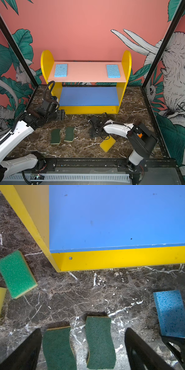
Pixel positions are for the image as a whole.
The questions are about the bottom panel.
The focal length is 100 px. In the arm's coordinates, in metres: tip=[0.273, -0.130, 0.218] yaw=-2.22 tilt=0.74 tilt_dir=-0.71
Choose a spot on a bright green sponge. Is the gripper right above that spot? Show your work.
Bright green sponge: at (16, 273)
Spot straight below the gripper: (76, 314)
Error right in the image ≈ -0.170 m
Error up in the image ≈ 0.103 m
Image right, in the arm's axes = (cos(yaw), sin(yaw)) = (cos(-2.22), sin(-2.22)) = (-0.605, -0.797)
Image up, in the arm's axes = (-sin(yaw), cos(yaw)) = (0.797, -0.605)
Move = error right · image right + error up · image up = -0.170 · (-0.605, -0.797) + 0.103 · (0.797, -0.605) = (0.185, 0.073) m
New position = tip + move = (0.273, -0.130) + (0.185, 0.073) = (0.458, -0.057) m
Distance to move = √(0.185² + 0.073²) = 0.199 m
Lined up (within 0.02 m)? 0.199 ≥ 0.02, so no
